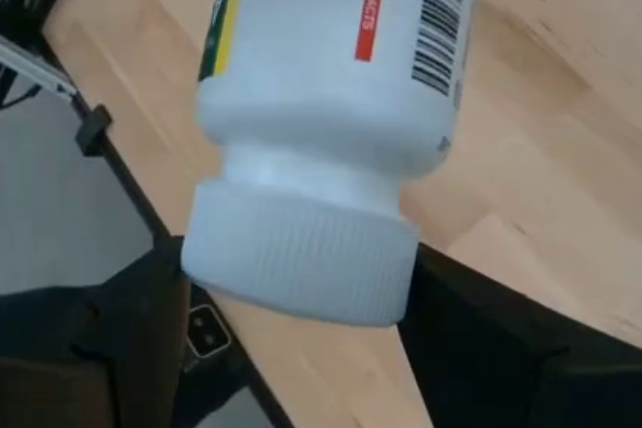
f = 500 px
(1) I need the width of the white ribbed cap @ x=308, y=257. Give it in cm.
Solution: I'd estimate 1.9 centimetres.
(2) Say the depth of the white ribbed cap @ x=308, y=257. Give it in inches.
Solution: It's about 3.2 inches away.
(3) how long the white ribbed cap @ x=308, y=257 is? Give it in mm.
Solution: I make the white ribbed cap @ x=308, y=257 about 41 millimetres.
